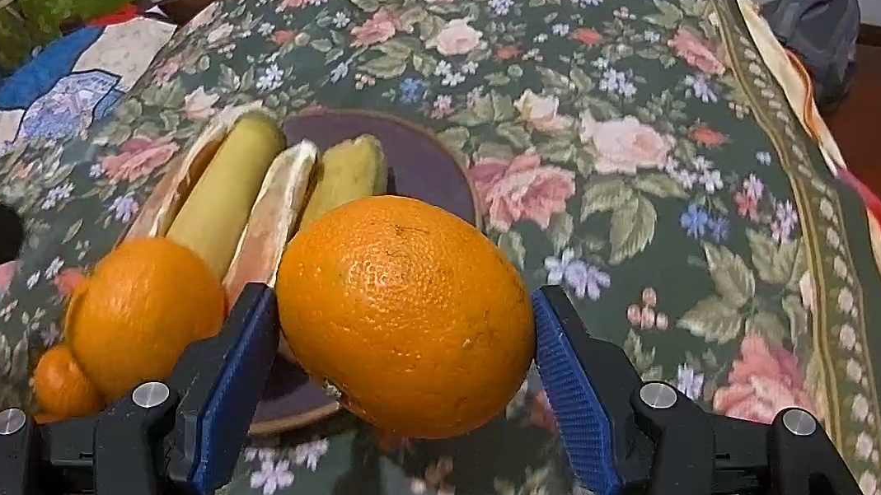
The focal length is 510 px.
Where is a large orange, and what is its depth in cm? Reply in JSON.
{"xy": [398, 307], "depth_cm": 9.3}
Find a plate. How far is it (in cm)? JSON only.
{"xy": [421, 165], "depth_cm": 25.0}
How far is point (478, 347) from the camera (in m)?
0.09
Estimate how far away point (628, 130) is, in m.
0.28
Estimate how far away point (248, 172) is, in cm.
25.3
